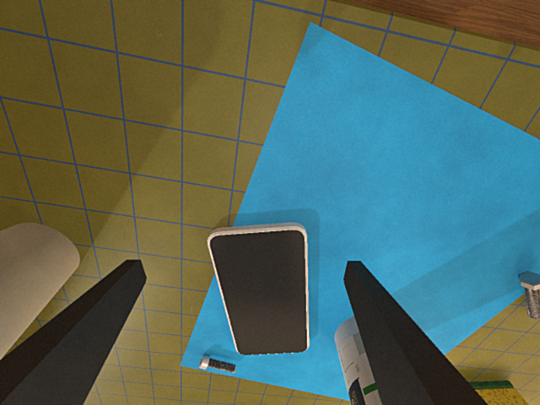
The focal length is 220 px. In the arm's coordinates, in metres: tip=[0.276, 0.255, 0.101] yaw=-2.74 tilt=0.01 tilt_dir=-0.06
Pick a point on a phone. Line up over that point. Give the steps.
Phone: pixel (263, 285)
Where the gripper would land: (253, 208)
Gap right in the picture ~ 0.008 m
Gap up in the picture ~ -0.066 m
Picture right, in the arm's axes = (cos(yaw), sin(yaw)) = (cos(-2.74), sin(-2.74)) = (-0.920, -0.391)
Picture up, in the arm's axes = (-sin(yaw), cos(yaw)) = (0.391, -0.920)
Move = gap right * picture right + gap up * picture up = 0.008 * (-0.920, -0.391) + (-0.066) * (0.391, -0.920) = (-0.033, 0.058) m
New position = tip + move = (0.276, 0.255) + (-0.033, 0.058) = (0.243, 0.313) m
Length of the move = sqrt((-0.033)**2 + 0.058**2) = 0.067 m
Lined up already (within 0.02 m)? 0.067 >= 0.02, so no
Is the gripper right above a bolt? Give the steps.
Bolt: pixel (216, 364)
Where the gripper would land: (253, 208)
Gap right in the picture ~ -0.042 m
Gap up in the picture ~ -0.180 m
Picture right, in the arm's axes = (cos(yaw), sin(yaw)) = (cos(-2.74), sin(-2.74)) = (-0.920, -0.391)
Picture up, in the arm's axes = (-sin(yaw), cos(yaw)) = (0.391, -0.920)
Move = gap right * picture right + gap up * picture up = -0.042 * (-0.920, -0.391) + (-0.180) * (0.391, -0.920) = (-0.032, 0.182) m
New position = tip + move = (0.276, 0.255) + (-0.032, 0.182) = (0.244, 0.437) m
Length of the move = sqrt((-0.032)**2 + 0.182**2) = 0.185 m
Lined up (within 0.02 m)? 0.185 >= 0.02, so no
